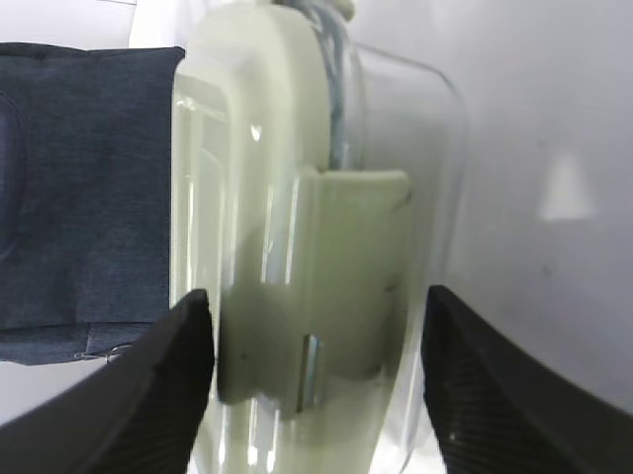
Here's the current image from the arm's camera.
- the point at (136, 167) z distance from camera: 35.2 cm
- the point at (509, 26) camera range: 10.7 cm
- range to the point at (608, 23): 8.7 cm
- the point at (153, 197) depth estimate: 35.5 cm
